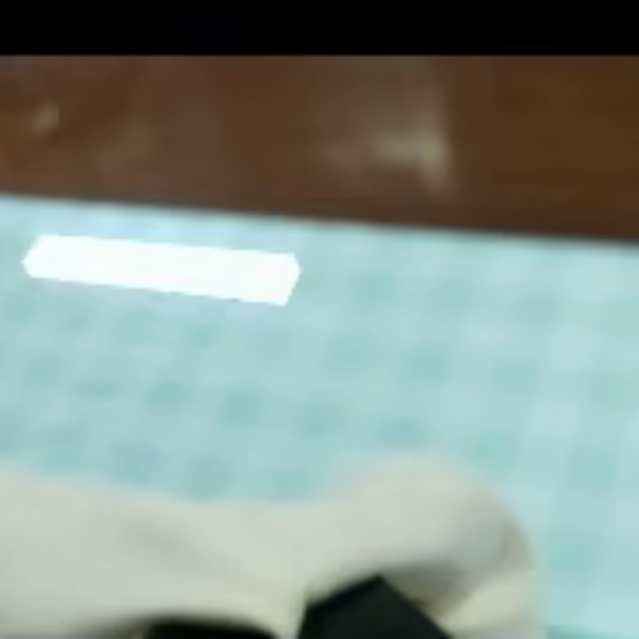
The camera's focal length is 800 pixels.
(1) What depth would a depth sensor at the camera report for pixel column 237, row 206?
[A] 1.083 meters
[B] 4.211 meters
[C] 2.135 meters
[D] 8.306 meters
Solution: A
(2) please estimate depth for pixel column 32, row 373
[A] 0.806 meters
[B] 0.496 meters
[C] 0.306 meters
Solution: A
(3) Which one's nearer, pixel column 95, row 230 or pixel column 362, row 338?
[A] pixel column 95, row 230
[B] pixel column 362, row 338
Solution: B
